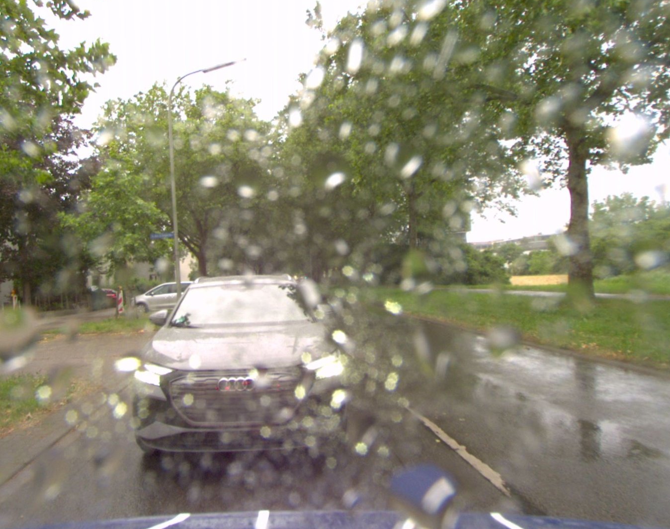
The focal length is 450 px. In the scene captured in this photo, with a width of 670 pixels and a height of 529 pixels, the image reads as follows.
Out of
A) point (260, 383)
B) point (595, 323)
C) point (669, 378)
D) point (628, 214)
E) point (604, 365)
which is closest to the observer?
point (260, 383)

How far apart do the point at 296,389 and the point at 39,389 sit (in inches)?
209

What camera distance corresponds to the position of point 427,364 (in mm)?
8521

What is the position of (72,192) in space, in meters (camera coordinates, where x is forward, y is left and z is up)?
(19.66, 12.45, 3.40)

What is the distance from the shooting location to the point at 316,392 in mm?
3693

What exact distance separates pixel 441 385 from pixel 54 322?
63.1 feet

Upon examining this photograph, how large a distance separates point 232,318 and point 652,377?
6.16m

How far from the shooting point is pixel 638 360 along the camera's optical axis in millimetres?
7798

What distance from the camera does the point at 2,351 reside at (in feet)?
35.3

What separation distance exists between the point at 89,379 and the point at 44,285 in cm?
1714

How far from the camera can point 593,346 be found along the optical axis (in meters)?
9.16

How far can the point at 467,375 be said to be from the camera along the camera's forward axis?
25.4 ft

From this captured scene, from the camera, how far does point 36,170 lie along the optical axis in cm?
672

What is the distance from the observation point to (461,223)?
43417 millimetres

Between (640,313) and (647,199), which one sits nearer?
(640,313)

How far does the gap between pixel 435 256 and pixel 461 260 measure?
2.93 meters

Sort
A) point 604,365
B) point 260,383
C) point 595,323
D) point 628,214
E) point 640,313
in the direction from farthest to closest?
1. point 628,214
2. point 640,313
3. point 595,323
4. point 604,365
5. point 260,383

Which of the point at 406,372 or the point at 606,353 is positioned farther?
the point at 606,353

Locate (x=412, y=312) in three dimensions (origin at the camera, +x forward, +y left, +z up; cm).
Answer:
(1809, -275, -189)

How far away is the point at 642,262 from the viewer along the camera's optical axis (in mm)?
49294

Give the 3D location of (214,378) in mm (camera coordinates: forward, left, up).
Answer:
(3308, 944, -869)

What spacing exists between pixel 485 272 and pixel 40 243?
149ft

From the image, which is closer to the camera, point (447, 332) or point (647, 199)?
point (447, 332)
